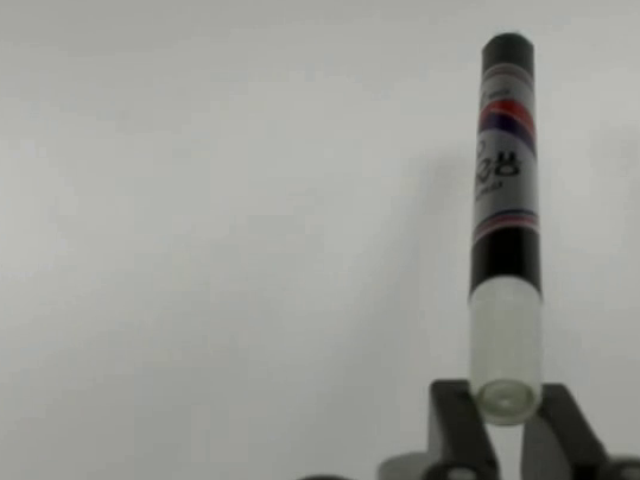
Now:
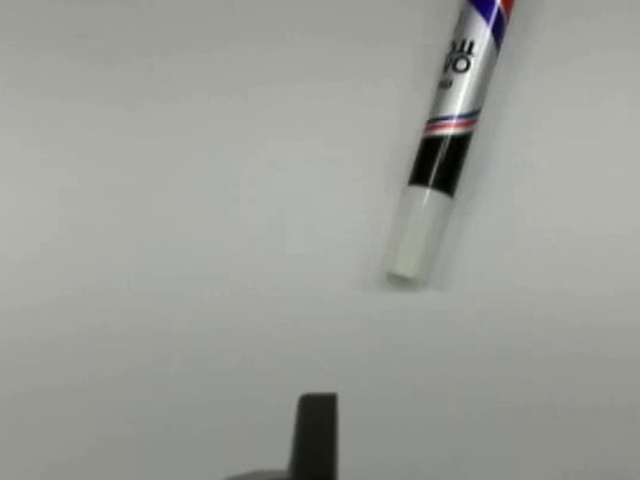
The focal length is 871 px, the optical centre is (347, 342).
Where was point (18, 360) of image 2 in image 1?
[97, 373]
